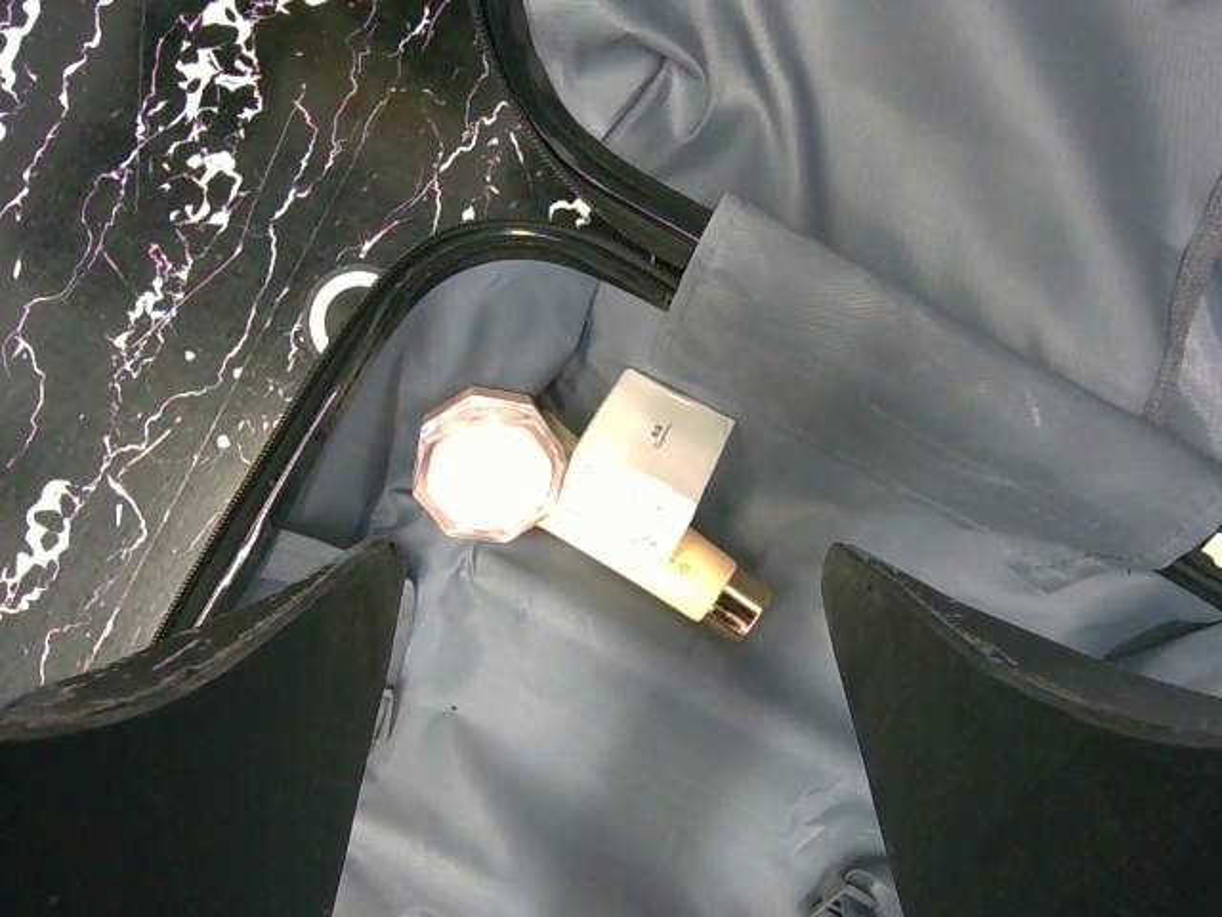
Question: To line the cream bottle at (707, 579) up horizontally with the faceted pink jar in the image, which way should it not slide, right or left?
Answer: right

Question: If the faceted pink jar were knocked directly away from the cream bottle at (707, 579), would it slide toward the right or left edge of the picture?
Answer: left

